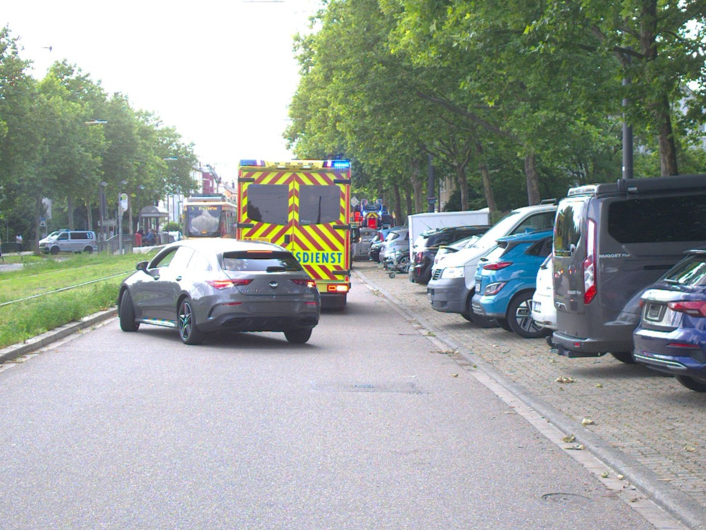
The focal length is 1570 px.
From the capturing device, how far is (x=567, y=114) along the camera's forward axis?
167 ft

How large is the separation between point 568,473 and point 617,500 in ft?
3.47

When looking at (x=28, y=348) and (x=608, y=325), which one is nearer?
(x=608, y=325)

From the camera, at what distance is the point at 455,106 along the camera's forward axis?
60265mm

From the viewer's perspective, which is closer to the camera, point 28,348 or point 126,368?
point 126,368

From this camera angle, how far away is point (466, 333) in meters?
24.3

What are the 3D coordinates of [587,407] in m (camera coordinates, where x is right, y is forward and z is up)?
(2.09, 14.05, -1.26)

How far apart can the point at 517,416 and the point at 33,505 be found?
18.9ft

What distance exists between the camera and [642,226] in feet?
53.5

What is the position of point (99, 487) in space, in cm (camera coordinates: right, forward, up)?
(-152, 945, -133)

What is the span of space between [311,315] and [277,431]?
8854 mm

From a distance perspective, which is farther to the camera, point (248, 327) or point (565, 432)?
point (248, 327)

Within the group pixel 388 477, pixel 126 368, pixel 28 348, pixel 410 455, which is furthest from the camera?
pixel 28 348

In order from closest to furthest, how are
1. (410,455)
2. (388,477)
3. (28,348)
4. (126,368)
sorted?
1. (388,477)
2. (410,455)
3. (126,368)
4. (28,348)

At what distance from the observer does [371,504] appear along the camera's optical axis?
29.6ft

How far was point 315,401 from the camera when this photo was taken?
14.5m

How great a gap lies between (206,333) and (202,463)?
10971mm

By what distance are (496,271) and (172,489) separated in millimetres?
13848

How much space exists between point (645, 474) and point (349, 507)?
217cm

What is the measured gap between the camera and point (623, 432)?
1215 centimetres

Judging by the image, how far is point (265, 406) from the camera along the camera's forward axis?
13960 mm

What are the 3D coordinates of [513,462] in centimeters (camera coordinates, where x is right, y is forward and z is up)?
(111, 1084, -135)

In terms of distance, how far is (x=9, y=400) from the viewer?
554 inches
